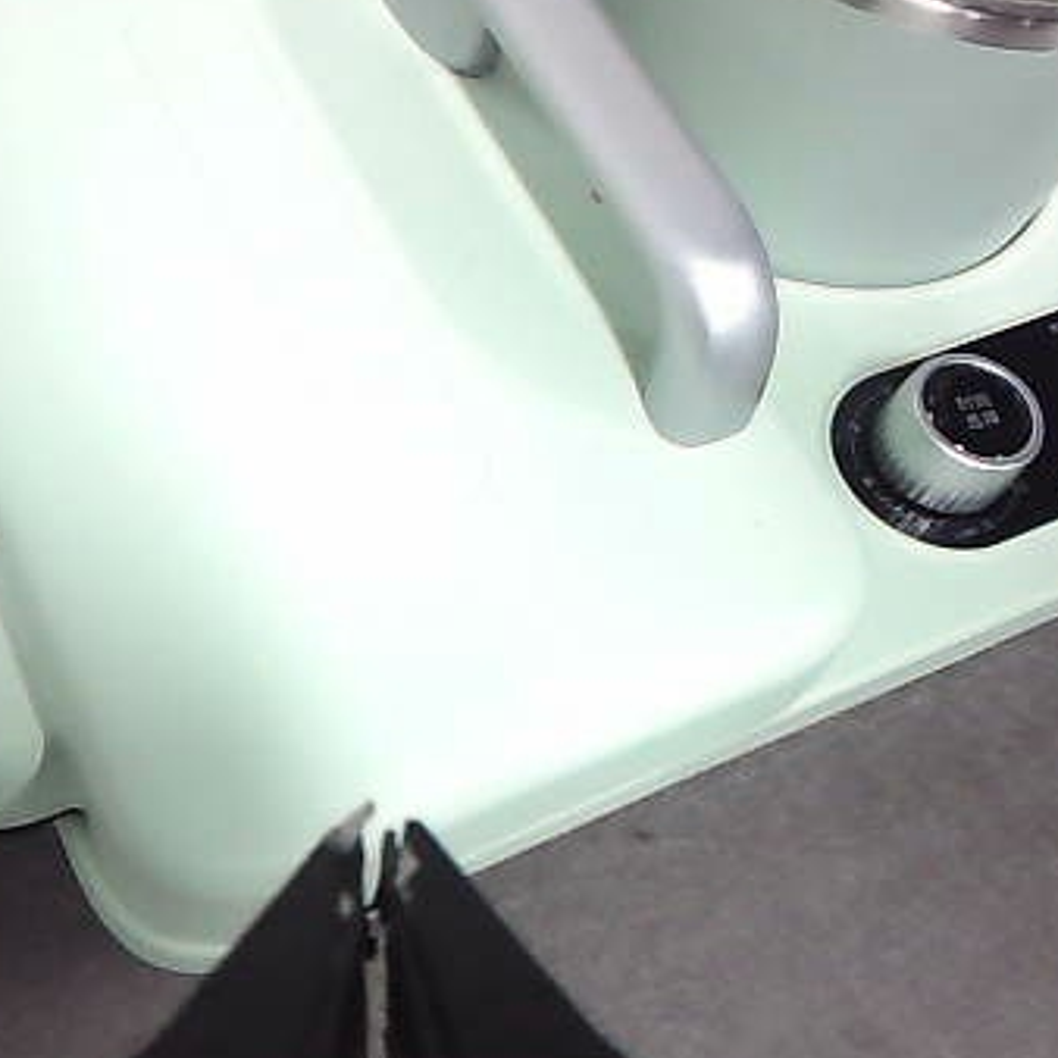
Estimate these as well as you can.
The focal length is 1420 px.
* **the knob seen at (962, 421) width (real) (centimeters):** 3.9
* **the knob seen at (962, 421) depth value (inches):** 13.1
